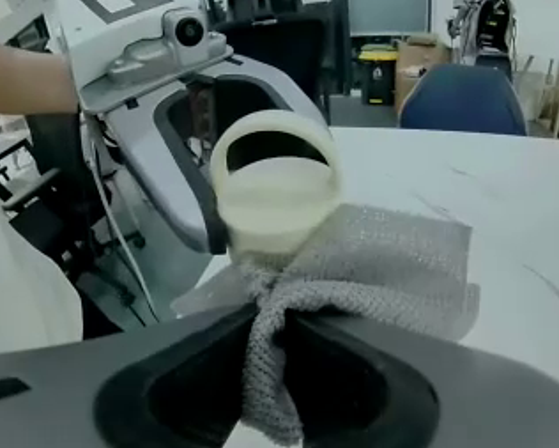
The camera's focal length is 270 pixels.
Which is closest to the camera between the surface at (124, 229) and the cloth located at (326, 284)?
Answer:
It's the cloth located at (326, 284).
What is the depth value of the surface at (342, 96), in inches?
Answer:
About 115.7 inches from the camera.
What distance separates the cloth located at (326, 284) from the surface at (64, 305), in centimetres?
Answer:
Close to 26.0 centimetres.
